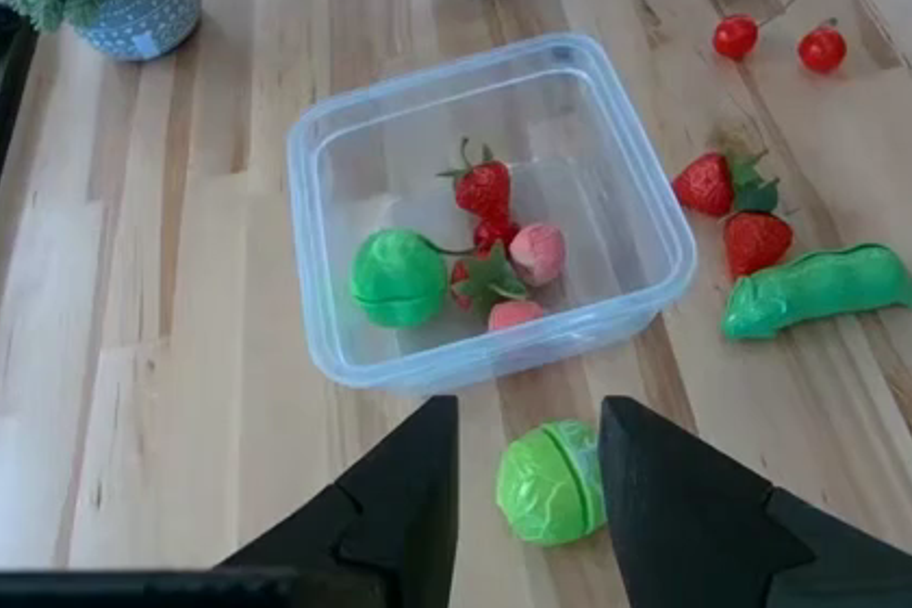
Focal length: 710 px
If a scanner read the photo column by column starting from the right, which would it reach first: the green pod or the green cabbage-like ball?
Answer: the green pod
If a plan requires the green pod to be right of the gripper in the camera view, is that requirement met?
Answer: yes
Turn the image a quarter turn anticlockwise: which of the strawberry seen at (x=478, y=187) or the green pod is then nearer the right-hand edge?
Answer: the green pod
